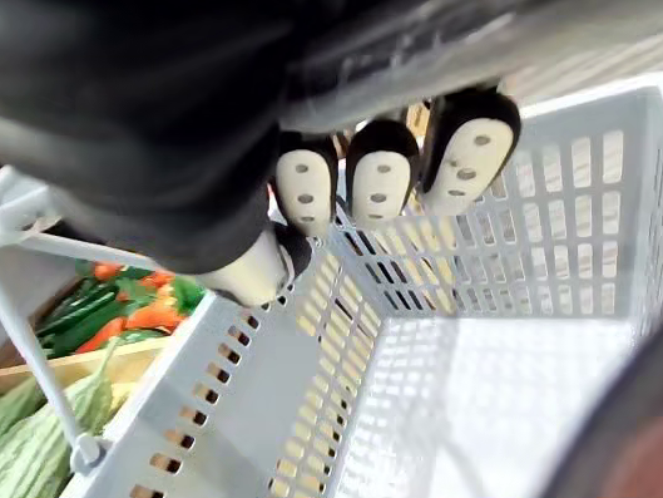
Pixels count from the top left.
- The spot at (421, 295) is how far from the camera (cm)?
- Depth: 35.2 centimeters.
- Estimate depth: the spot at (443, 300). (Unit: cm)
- The camera is 35.0 centimeters from the spot at (443, 300).
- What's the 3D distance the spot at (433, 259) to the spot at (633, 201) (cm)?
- approx 13.2 centimeters
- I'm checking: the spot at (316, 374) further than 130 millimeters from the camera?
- Yes.
